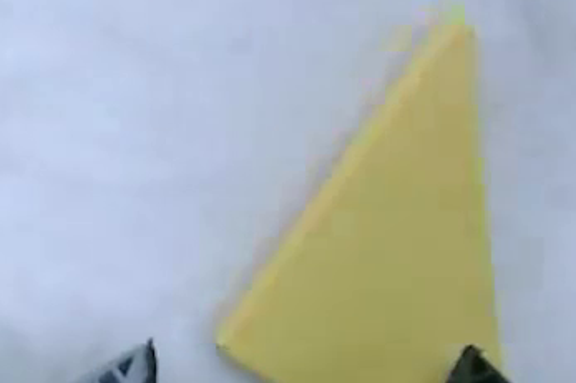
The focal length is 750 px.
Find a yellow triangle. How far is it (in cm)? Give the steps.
Location: (359, 315)
Endpoints: (330, 178), (494, 294)
Size in the image = sqrt((494 - 330)**2 + (294 - 178)**2) = 201 px
Actual size ~ 3.6 cm
Depth = focal length * actual size / size in the image = 750 * 3.6 / 201 = 13.4 cm
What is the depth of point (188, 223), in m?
0.131
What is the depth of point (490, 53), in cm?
12.4
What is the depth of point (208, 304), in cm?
13.5
